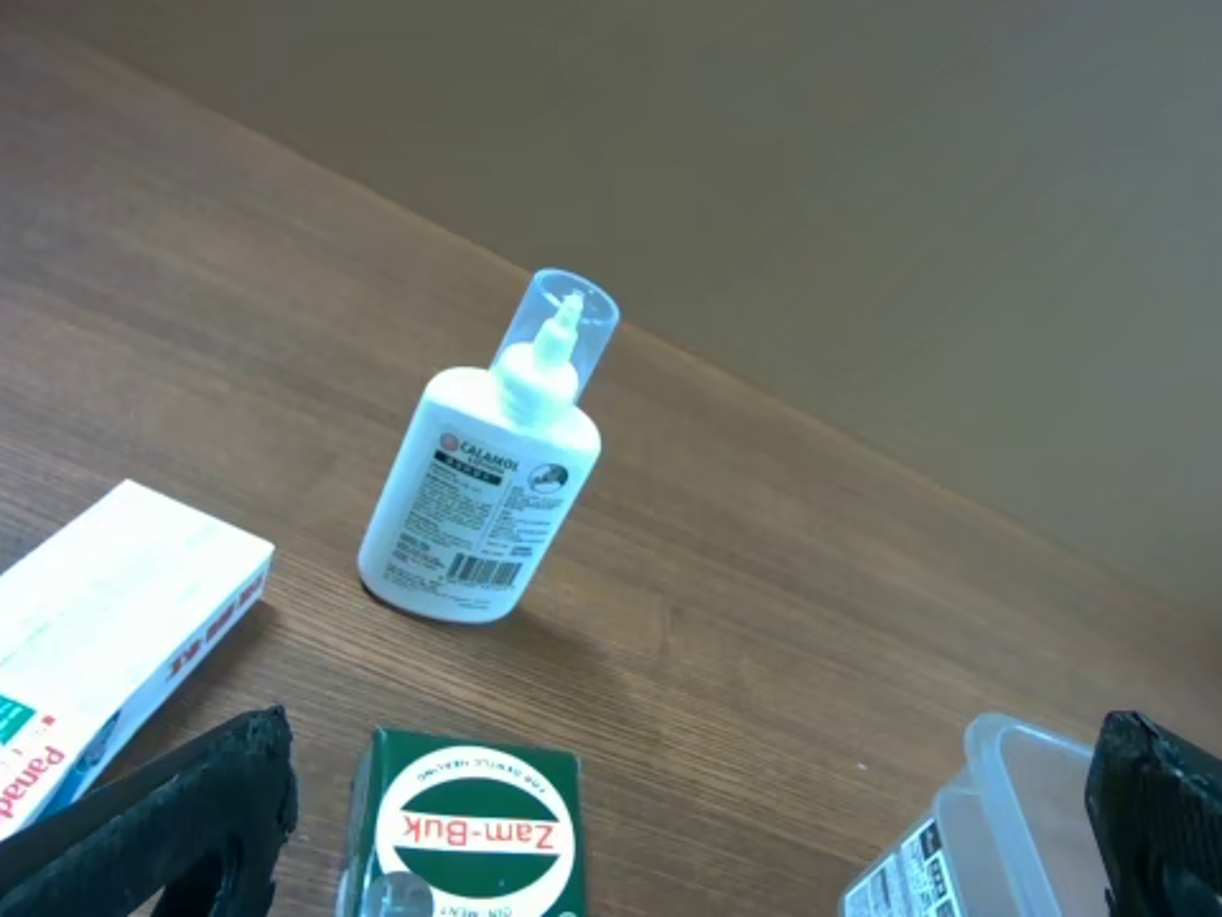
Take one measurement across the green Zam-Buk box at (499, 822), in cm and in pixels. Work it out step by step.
Physical span ≈ 6.4 cm
Edge pixels: (352, 822), (581, 822)
Apparent span = 581 - 352 = 229 px
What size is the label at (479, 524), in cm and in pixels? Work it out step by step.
Physical span ≈ 5.0 cm
Edge pixels: (414, 499), (545, 549)
Apparent span = sqrt((545 - 414)^2 + (549 - 499)^2) = 140 px
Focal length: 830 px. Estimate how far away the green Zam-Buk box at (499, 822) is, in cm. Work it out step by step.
Depth = focal length * physical span / apparent span = 830 * 6.4 / 229 = 23.2 cm
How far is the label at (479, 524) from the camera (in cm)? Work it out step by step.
Depth = focal length * physical span / apparent span = 830 * 5.0 / 140 = 29.6 cm
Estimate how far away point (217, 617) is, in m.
0.249
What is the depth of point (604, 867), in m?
0.272
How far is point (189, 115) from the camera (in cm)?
51.8
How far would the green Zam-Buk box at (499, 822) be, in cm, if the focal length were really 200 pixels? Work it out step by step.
Depth = focal length * physical span / apparent span = 200 * 6.4 / 229 = 5.6 cm
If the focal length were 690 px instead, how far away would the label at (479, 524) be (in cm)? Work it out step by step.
Depth = focal length * physical span / apparent span = 690 * 5.0 / 140 = 24.6 cm
